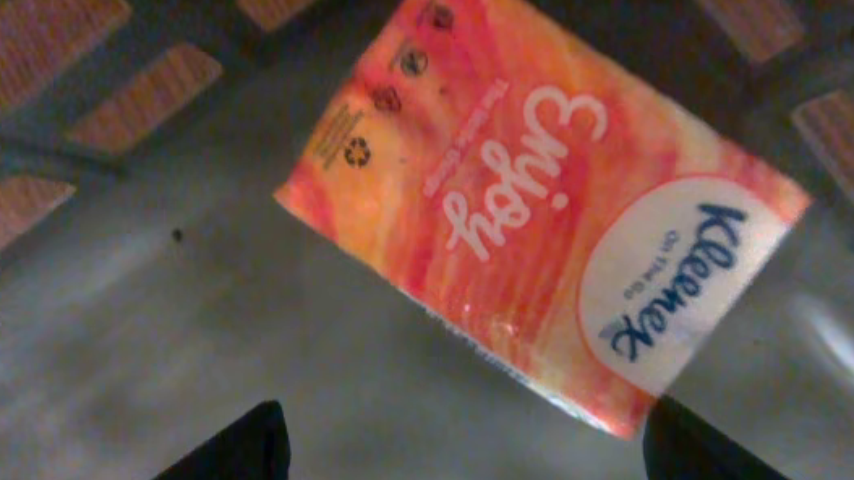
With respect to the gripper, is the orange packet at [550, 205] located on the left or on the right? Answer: right
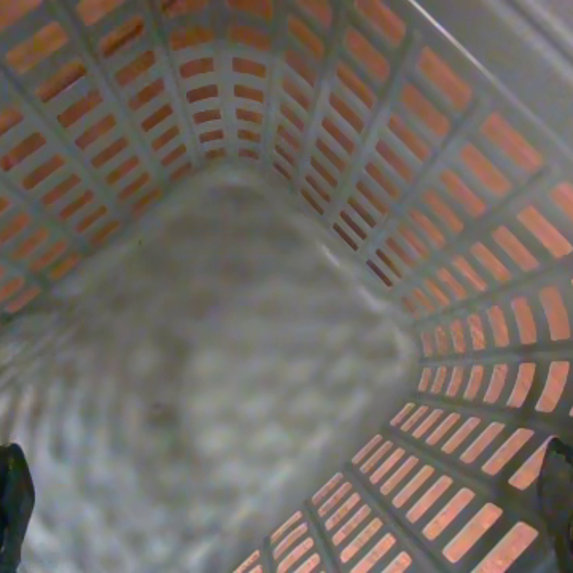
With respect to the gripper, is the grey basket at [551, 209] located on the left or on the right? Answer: right
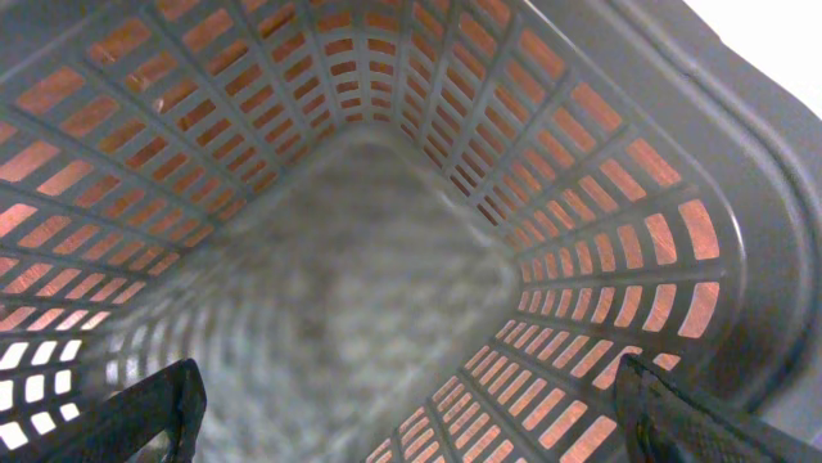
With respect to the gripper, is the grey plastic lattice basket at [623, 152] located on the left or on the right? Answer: right
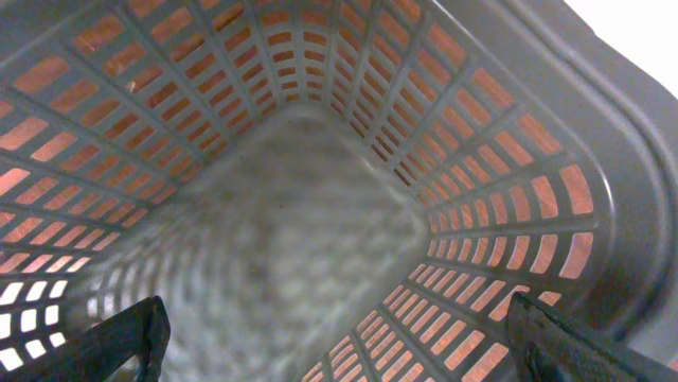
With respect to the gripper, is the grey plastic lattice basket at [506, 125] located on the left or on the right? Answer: right
